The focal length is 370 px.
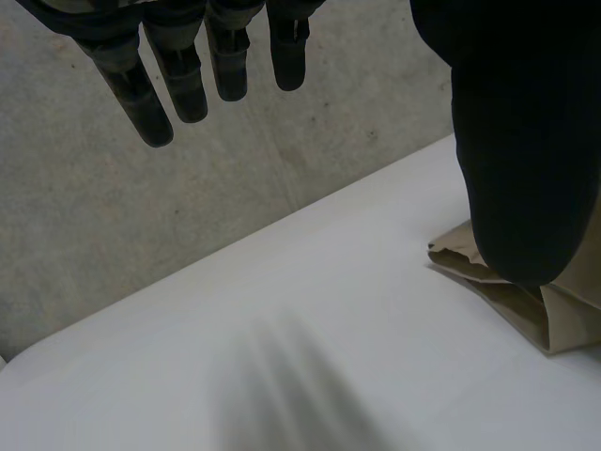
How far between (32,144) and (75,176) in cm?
7.5

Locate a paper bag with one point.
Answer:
[526,316]

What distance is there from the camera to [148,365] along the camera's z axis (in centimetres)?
42.7

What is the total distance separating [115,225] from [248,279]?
0.920 ft

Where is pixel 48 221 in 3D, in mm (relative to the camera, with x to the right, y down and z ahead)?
(-419, -12, 605)

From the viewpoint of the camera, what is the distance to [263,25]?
65.7 centimetres

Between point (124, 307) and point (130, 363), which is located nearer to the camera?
point (130, 363)

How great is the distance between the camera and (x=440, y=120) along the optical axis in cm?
82.2

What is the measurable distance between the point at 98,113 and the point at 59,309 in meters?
0.344

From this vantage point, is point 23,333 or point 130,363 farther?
point 23,333

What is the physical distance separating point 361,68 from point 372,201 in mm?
289

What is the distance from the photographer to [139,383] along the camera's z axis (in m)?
0.399

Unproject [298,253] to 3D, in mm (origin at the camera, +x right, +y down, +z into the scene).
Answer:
(-5, 37, 558)

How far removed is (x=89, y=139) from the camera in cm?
60.2

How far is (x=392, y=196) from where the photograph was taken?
2.068 feet

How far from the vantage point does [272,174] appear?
717mm

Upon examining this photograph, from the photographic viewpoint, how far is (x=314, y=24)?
68.6cm
